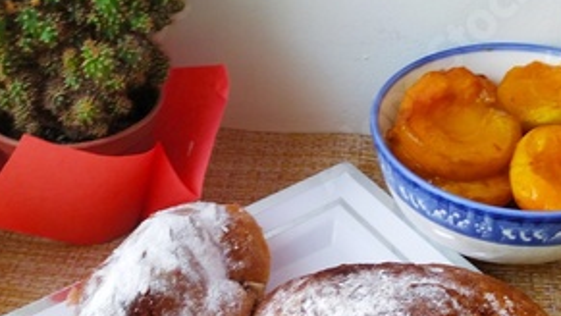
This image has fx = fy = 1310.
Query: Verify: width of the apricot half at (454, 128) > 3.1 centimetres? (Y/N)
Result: Y
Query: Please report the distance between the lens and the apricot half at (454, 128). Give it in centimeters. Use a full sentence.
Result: From where the picture was taken, the apricot half at (454, 128) is about 55.2 centimetres away.
